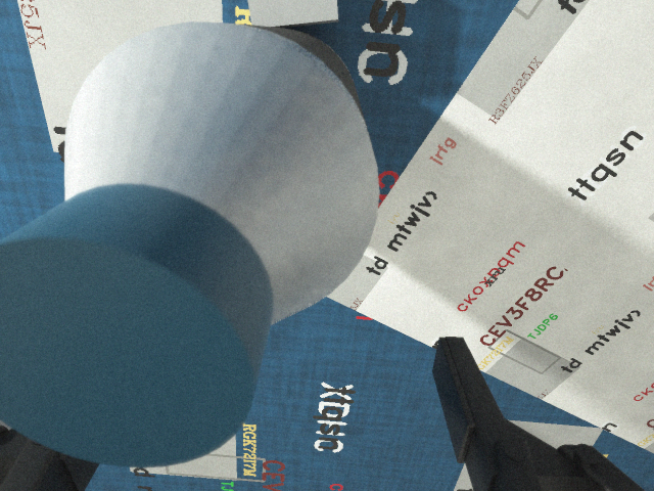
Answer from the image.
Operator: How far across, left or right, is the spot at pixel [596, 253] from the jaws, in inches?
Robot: 5.7 in right.
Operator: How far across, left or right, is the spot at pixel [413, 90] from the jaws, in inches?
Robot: 1.7 in right.
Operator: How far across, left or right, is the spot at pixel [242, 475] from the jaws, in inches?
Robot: 2.2 in left.
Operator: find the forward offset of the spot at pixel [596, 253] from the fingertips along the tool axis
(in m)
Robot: ~0.086 m.
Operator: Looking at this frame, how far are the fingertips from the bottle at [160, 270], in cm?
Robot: ~9.5 cm.
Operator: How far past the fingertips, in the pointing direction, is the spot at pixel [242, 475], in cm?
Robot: ~8.6 cm.
